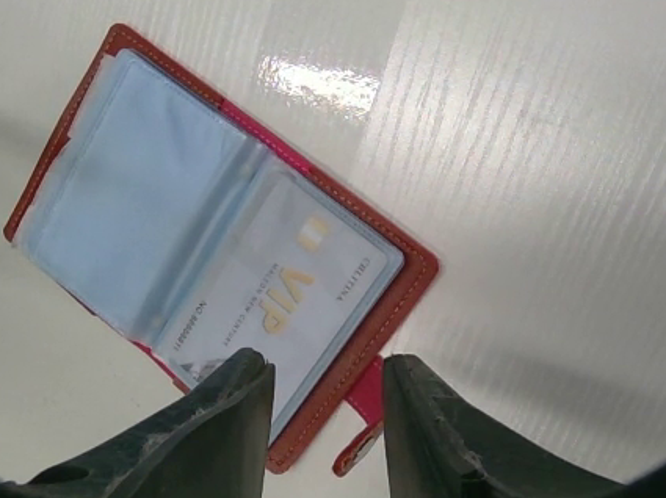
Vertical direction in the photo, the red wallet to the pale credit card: up.
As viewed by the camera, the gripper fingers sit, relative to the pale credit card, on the right.
